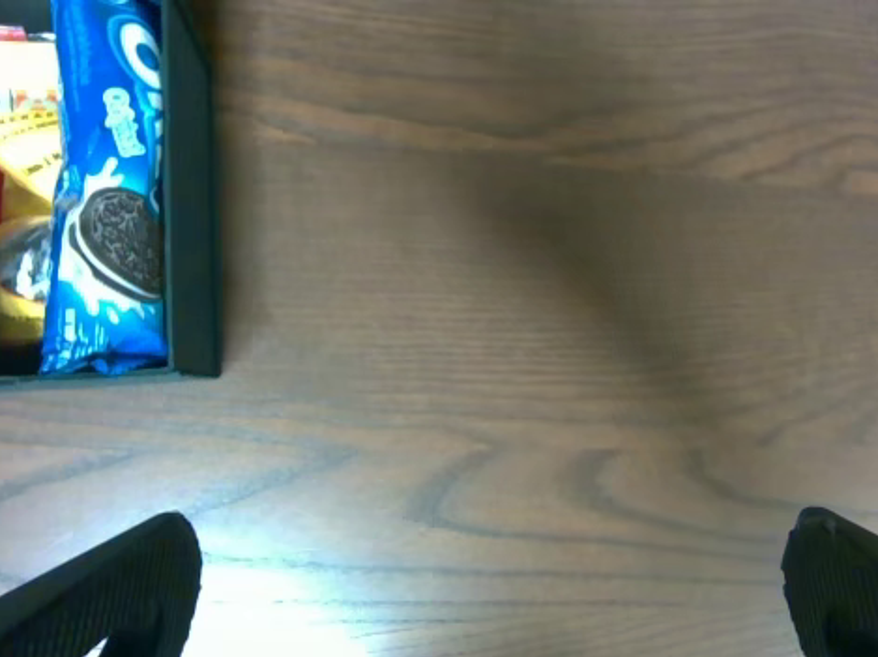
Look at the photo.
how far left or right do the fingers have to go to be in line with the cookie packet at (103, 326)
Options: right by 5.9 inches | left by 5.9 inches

left by 5.9 inches

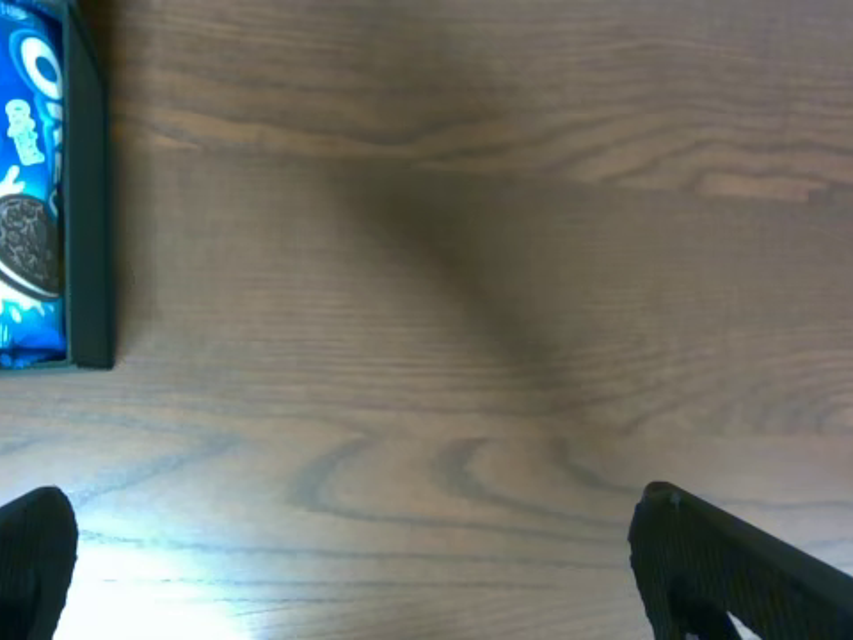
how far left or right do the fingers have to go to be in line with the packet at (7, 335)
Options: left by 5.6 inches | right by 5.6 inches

left by 5.6 inches

